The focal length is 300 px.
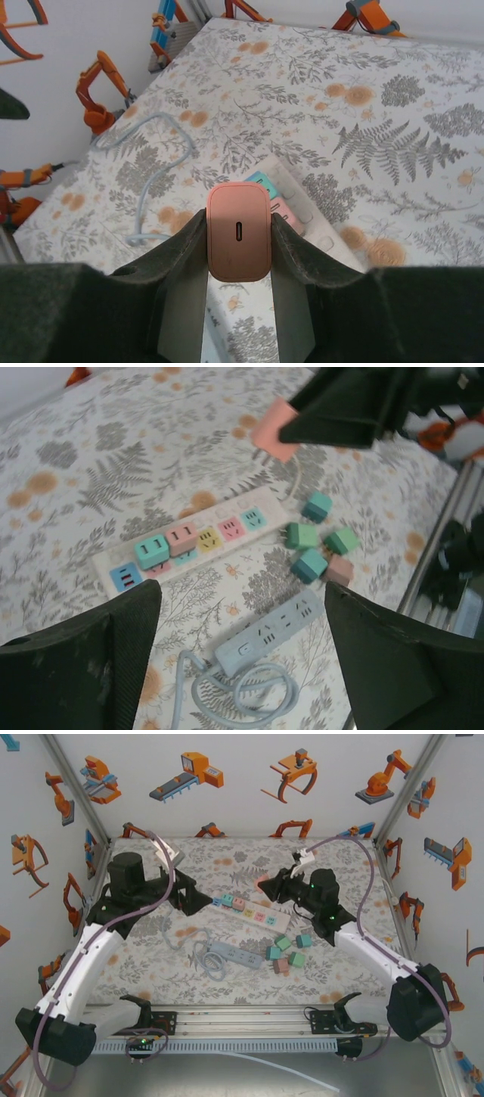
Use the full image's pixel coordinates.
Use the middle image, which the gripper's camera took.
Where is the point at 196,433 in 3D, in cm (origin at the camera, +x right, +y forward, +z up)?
(-8.2, 56.3, 22.1)

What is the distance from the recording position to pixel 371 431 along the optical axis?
0.250 metres

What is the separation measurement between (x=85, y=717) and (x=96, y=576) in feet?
1.231

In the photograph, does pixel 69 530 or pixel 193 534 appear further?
pixel 69 530

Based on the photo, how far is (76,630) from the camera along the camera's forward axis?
83mm

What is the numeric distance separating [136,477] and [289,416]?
1.081ft

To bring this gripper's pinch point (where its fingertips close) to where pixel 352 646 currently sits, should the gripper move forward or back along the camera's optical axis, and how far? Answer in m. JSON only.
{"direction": "back", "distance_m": 0.040}

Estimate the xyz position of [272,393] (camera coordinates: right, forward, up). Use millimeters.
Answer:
(74, 653, 344)

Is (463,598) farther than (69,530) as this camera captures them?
Yes

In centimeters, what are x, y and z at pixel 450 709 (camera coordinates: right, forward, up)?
(4.4, 6.1, -3.3)

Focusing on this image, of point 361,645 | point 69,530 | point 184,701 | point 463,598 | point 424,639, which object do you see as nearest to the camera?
point 424,639

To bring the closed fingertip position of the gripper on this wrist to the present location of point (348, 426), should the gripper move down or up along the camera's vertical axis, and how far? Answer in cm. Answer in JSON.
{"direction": "up", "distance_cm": 12.3}

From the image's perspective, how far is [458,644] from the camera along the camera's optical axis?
0.229 feet

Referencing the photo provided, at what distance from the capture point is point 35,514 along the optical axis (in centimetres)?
43.7

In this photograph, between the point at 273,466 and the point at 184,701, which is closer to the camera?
the point at 184,701

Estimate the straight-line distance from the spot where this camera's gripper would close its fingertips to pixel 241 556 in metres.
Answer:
0.330

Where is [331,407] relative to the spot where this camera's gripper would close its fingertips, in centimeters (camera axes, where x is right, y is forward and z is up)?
(7.4, 8.9, 13.4)

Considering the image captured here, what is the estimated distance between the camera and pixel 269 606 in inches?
17.94

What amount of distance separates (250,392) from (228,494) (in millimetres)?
271

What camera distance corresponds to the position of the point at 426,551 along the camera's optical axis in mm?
564

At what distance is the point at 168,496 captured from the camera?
0.496 metres

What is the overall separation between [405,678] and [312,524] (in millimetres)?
474

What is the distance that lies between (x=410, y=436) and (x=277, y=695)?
27.86 inches

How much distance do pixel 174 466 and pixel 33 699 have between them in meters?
0.498

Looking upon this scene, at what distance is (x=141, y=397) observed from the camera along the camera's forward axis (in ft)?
1.874

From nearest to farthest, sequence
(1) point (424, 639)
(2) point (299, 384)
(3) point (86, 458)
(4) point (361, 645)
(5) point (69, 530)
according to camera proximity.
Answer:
(1) point (424, 639)
(4) point (361, 645)
(5) point (69, 530)
(3) point (86, 458)
(2) point (299, 384)

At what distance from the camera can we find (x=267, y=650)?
15.79 inches
